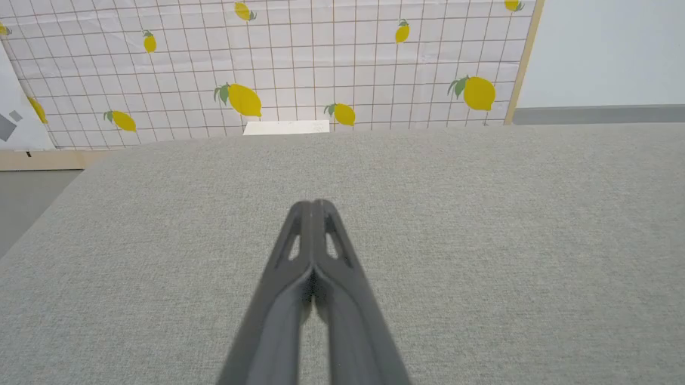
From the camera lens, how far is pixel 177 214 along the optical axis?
0.318 m

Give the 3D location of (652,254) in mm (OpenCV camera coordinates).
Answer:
(214, 43, 279)

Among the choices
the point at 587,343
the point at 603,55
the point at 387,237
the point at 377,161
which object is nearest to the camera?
the point at 587,343

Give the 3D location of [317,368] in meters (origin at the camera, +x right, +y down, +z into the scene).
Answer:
(-0.015, 0.098, 0.208)

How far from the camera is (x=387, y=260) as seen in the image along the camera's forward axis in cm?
27.0

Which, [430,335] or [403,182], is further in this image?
[403,182]

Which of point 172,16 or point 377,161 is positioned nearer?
point 377,161

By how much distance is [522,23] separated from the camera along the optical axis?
2.646 feet

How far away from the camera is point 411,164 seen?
37.2cm

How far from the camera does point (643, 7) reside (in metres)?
0.964

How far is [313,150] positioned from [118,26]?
651 millimetres

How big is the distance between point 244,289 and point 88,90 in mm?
851

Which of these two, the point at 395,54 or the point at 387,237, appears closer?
the point at 387,237

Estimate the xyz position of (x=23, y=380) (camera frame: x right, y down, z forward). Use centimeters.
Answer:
(-19.2, 11.5, 19.9)

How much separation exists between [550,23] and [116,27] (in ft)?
3.378

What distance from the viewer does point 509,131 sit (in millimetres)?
436

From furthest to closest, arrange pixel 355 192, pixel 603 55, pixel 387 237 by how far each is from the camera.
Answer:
pixel 603 55 > pixel 355 192 > pixel 387 237

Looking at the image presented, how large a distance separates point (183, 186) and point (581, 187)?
35.9cm

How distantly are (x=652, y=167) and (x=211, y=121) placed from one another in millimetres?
821

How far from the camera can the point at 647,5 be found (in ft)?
3.153

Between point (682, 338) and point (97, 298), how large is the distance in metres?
0.371

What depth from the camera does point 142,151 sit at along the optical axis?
0.414 metres

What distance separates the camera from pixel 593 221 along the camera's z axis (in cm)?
30.4
